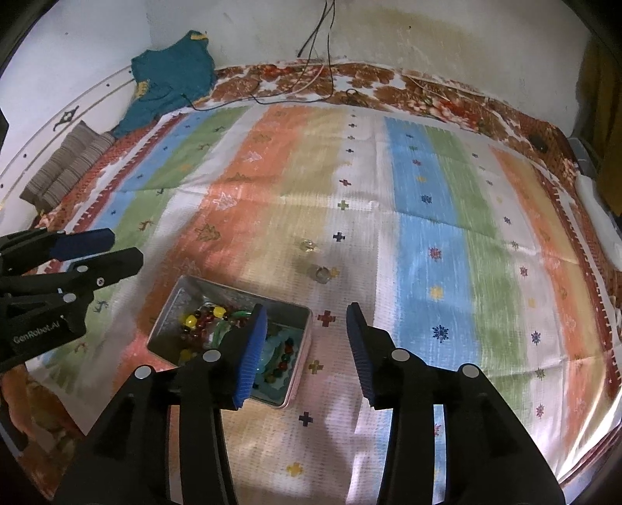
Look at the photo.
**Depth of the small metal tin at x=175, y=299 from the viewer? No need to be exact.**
That's 8 in.

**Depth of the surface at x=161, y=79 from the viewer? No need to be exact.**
That's 25 in.

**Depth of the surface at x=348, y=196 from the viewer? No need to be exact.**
That's 14 in.

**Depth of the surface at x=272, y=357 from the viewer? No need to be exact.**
That's 9 in.

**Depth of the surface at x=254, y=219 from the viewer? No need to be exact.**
That's 14 in.

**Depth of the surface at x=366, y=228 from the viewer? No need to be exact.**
That's 13 in.

